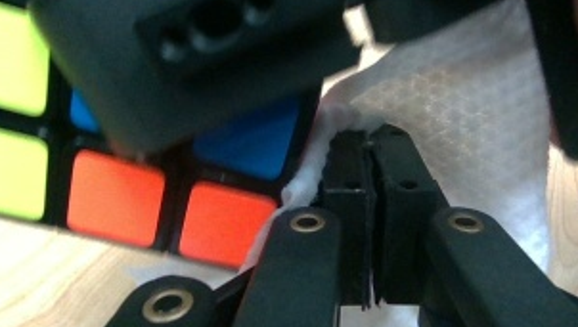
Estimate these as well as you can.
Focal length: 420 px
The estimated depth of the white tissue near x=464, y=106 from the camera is 11.0 centimeters.
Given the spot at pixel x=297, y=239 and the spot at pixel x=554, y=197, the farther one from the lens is the spot at pixel x=554, y=197.
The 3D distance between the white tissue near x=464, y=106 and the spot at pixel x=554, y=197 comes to 13.8 centimeters.
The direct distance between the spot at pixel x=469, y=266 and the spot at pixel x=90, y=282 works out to 18.4 centimeters.
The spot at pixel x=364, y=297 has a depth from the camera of 9.5 centimeters.
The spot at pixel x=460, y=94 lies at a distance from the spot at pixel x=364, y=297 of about 6.0 centimeters.
